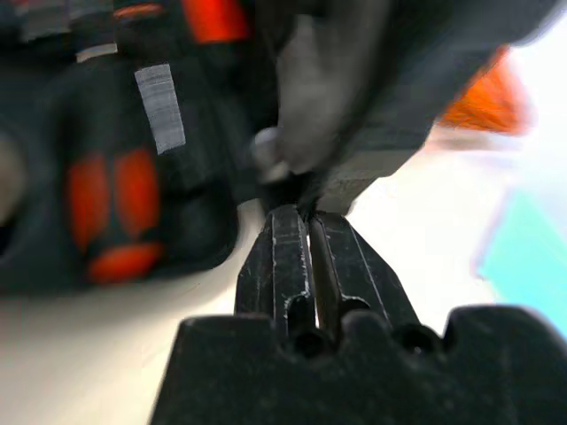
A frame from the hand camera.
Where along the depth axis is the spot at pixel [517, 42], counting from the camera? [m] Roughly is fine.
0.07 m.
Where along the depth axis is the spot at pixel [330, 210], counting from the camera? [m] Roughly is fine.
0.11 m.
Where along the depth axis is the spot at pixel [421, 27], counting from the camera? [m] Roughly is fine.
0.06 m.
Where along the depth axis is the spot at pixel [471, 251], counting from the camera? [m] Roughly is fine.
0.32 m.
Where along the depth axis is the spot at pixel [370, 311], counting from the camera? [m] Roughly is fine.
0.06 m.
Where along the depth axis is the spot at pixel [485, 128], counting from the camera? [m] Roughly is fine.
0.37 m.
